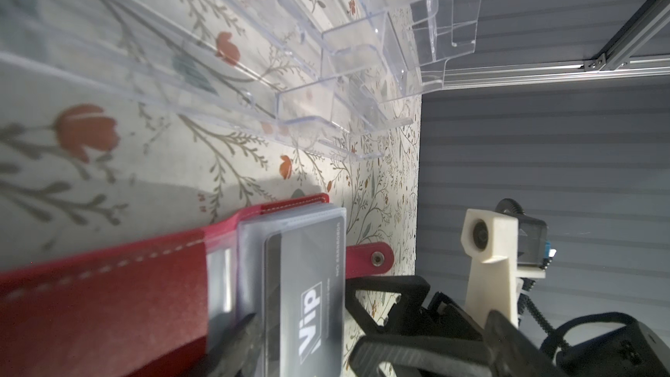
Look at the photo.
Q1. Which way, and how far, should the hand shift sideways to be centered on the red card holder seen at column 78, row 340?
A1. 59 millimeters to the left

